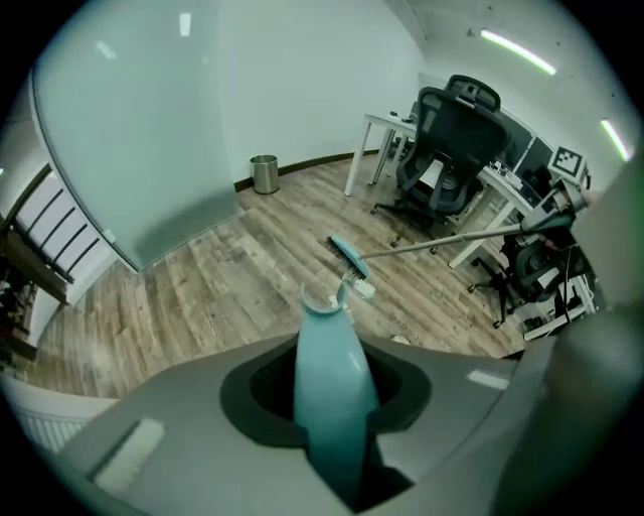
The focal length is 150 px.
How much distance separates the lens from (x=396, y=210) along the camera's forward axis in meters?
1.160

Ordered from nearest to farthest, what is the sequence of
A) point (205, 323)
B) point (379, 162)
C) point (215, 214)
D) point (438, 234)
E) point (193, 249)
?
point (205, 323) → point (193, 249) → point (215, 214) → point (438, 234) → point (379, 162)

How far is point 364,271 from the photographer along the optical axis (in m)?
0.675

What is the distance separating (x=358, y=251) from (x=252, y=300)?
707 mm

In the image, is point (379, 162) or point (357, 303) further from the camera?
point (379, 162)

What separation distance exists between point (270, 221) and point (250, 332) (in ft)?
2.470

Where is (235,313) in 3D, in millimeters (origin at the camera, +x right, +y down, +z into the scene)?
(-414, 270, 653)

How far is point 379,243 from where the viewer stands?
1061mm

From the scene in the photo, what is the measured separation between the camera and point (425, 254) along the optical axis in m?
1.065

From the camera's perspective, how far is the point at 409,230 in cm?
121.4

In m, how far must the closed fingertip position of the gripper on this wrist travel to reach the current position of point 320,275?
0.732

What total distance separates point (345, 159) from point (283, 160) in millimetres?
1163

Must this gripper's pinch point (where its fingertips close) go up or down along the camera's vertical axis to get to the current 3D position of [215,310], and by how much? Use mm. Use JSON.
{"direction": "down", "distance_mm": 209}

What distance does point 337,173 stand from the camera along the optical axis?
169.4 cm

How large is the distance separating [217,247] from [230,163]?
73.9cm

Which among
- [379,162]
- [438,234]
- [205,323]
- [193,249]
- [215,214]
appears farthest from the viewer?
[379,162]

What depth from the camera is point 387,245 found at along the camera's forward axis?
3.480 ft

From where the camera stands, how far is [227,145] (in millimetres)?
906

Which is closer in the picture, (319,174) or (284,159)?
(284,159)

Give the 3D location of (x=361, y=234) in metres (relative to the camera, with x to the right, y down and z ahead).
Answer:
(0.300, -0.178, 1.091)

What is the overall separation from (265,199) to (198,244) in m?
0.650

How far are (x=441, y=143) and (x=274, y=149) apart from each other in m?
1.344

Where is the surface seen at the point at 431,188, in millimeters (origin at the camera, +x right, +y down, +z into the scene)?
(653, -413, 737)

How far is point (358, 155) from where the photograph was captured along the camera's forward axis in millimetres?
1075

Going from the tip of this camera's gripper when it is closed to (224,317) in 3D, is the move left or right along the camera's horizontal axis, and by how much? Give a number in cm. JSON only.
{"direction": "left", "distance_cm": 47.4}

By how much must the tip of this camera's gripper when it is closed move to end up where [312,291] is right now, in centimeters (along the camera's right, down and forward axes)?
(-5.4, 12.2, 66.9)
